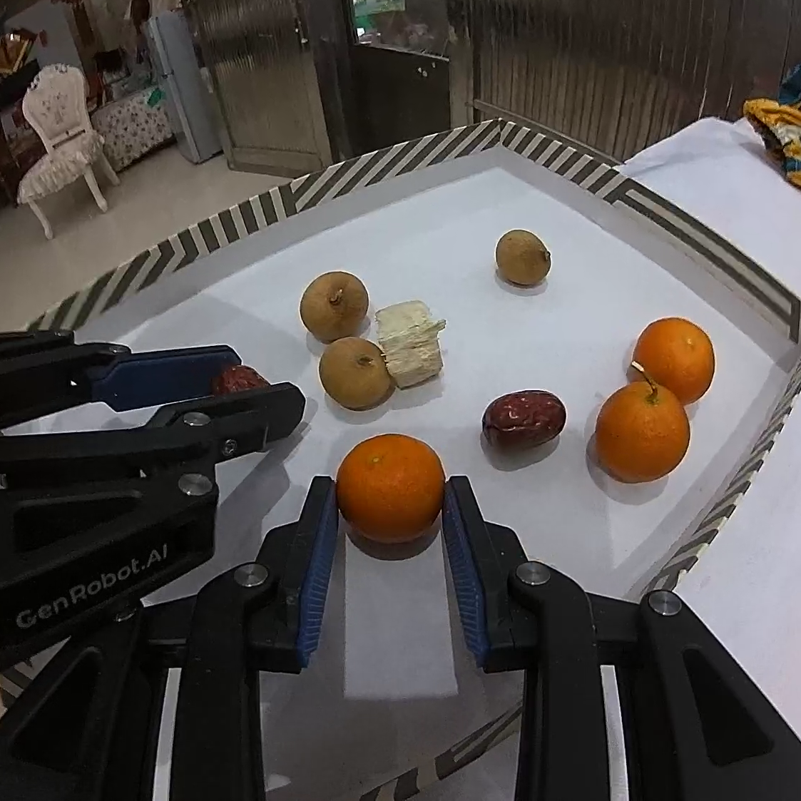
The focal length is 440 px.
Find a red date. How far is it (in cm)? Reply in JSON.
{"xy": [528, 419], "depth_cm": 12.9}
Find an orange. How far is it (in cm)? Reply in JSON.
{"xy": [389, 480], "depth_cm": 11.3}
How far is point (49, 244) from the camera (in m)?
2.038
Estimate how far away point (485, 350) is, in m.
0.170
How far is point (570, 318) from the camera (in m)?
0.176
